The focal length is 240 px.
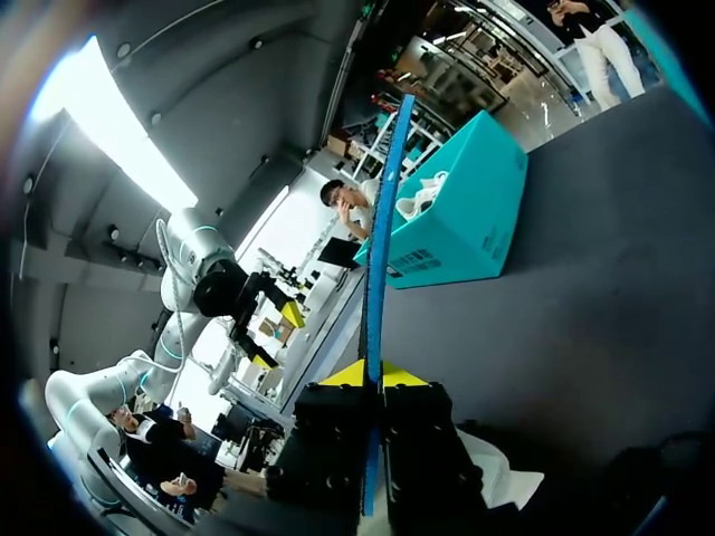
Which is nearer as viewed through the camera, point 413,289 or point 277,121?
point 413,289

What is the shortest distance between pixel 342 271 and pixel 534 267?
5.822 feet

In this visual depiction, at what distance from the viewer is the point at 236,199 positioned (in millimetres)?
4157

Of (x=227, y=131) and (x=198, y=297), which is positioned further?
(x=227, y=131)

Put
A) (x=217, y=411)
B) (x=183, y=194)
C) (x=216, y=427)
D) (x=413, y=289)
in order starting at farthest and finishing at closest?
1. (x=217, y=411)
2. (x=216, y=427)
3. (x=183, y=194)
4. (x=413, y=289)

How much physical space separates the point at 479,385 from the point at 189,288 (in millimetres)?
504

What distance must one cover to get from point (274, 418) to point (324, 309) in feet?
3.719

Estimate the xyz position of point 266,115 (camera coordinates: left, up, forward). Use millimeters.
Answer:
(1861, 2730, 3020)

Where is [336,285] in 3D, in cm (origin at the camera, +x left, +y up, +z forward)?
(29.6, -8.2, 180.4)

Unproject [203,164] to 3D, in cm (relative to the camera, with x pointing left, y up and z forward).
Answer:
(270.7, 174.2, 267.3)

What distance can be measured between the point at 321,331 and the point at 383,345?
0.885m

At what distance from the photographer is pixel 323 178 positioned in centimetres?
474.5

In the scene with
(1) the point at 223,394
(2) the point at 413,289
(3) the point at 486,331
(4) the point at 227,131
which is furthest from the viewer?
(4) the point at 227,131

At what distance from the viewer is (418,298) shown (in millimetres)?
485

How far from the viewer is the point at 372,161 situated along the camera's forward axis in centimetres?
425.1

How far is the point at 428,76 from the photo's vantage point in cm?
386.4

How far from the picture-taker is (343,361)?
0.646m

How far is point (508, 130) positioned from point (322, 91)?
3261 millimetres

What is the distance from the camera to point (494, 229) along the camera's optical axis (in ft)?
0.978

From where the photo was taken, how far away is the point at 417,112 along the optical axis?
2.636 metres

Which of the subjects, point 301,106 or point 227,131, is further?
point 301,106

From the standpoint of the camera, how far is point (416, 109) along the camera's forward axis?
261.9cm

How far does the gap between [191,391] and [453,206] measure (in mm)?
5888
